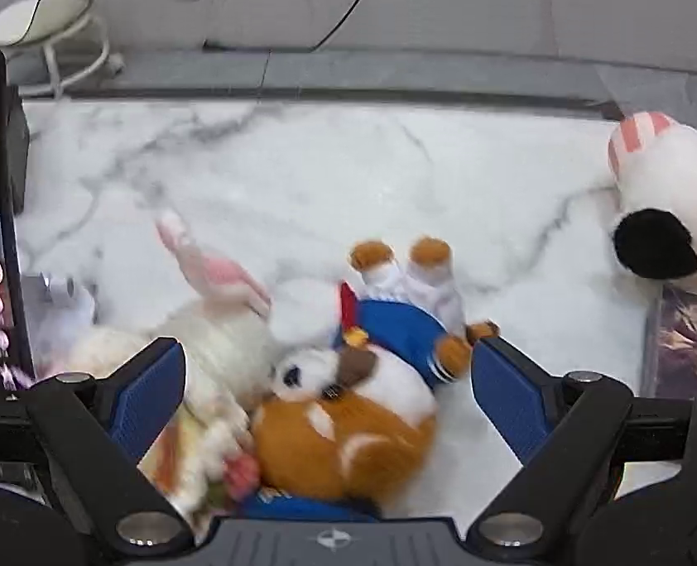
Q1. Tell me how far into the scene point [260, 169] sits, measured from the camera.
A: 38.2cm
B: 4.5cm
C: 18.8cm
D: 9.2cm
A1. A

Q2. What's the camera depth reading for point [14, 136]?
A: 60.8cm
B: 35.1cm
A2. B

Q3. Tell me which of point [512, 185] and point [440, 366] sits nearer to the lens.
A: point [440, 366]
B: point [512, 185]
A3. A

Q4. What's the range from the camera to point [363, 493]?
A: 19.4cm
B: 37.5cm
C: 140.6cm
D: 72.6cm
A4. A

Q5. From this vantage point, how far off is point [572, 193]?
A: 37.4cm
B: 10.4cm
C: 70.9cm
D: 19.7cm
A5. A

